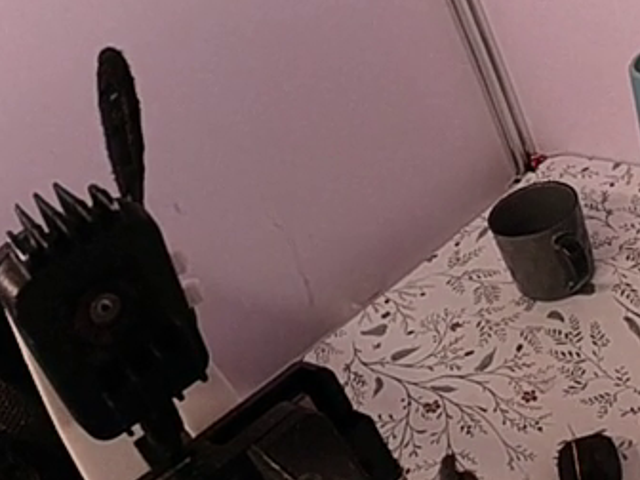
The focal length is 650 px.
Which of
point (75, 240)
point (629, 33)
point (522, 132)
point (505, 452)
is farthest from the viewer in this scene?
point (522, 132)

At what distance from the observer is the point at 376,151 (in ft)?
2.601

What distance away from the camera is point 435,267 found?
2.459 ft

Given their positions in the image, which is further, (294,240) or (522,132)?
(522,132)

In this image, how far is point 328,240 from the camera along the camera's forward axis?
79.2 centimetres

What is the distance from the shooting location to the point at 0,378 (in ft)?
0.662

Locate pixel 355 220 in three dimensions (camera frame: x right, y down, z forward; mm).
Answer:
(44, -25, 802)

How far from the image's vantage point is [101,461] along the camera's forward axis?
0.538ft

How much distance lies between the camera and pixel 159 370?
0.140m

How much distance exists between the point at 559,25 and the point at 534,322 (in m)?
0.348

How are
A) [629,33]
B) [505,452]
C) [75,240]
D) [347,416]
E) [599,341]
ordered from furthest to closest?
[629,33]
[599,341]
[505,452]
[347,416]
[75,240]

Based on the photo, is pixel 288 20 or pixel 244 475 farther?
pixel 288 20

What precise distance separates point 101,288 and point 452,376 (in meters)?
0.504

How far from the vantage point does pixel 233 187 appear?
2.367ft

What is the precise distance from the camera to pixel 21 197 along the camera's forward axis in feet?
2.025

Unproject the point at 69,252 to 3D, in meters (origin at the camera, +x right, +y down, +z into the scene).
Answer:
(-0.048, 0.003, 0.119)

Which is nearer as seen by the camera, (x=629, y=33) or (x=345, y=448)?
(x=345, y=448)

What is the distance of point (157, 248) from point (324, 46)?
641 mm

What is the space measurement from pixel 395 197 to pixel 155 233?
70.6 cm

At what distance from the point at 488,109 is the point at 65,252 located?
81.0 centimetres

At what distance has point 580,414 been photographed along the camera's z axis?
0.479m

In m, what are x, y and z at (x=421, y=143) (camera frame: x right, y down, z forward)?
(0.131, -0.123, 0.822)

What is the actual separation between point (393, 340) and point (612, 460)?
0.985 ft
